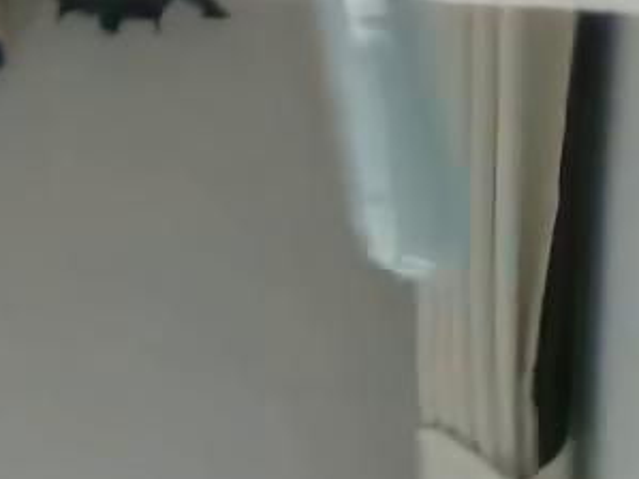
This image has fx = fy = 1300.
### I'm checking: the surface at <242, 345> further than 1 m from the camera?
yep

